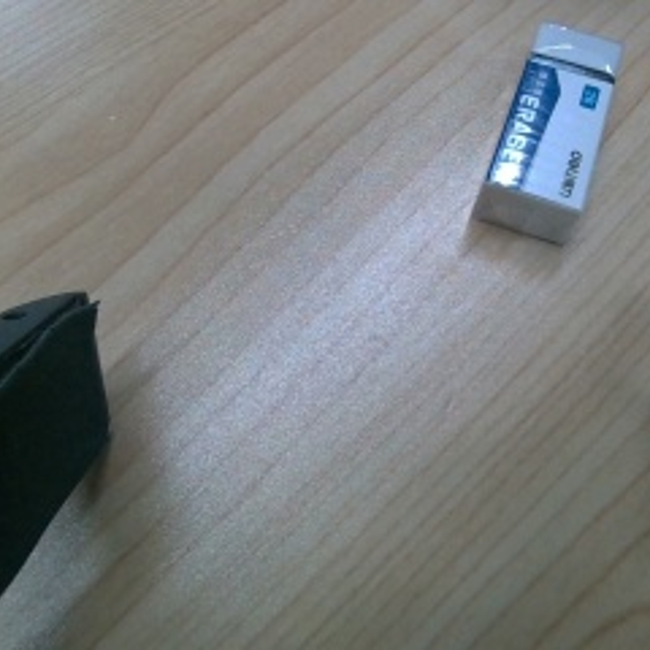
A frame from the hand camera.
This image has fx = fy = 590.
For a two-finger grasp, how wide is the small white eraser at pixel <545, 128>? Report lengths in m.
=> 0.017 m or so.
